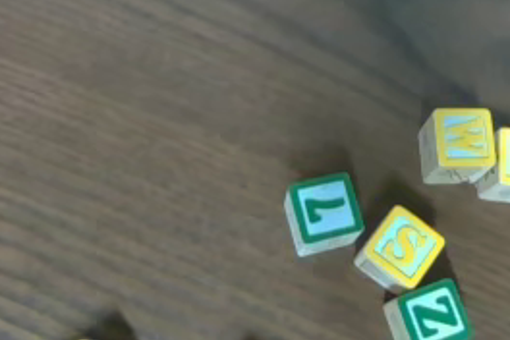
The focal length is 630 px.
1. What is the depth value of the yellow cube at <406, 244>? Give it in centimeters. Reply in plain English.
The yellow cube at <406, 244> has a depth from the camera of 29.7 centimeters.
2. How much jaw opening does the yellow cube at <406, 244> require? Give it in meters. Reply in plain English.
From the image, the width of the yellow cube at <406, 244> is estimated at 0.031 meters.
